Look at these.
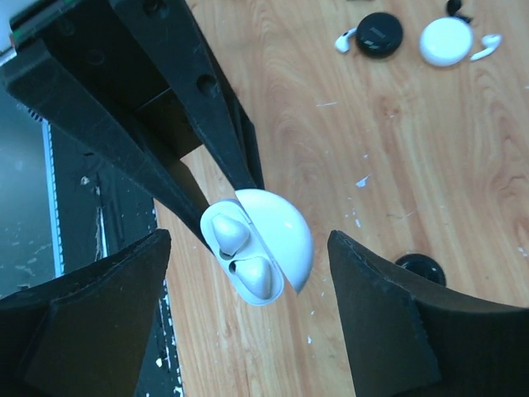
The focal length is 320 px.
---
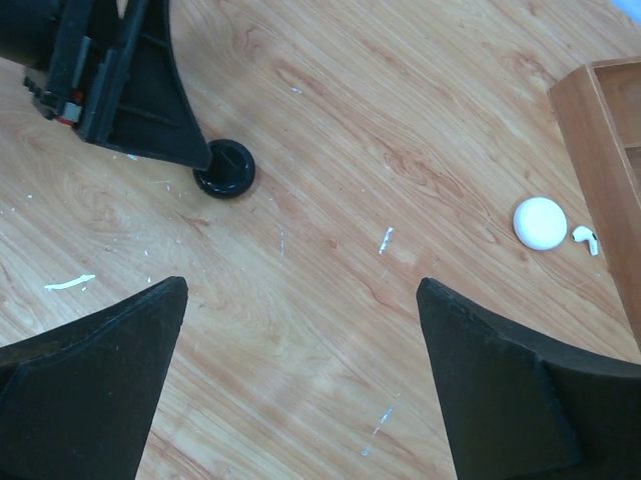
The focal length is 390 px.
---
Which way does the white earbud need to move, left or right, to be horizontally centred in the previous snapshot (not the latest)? Left.
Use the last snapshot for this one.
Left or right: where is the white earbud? Right.
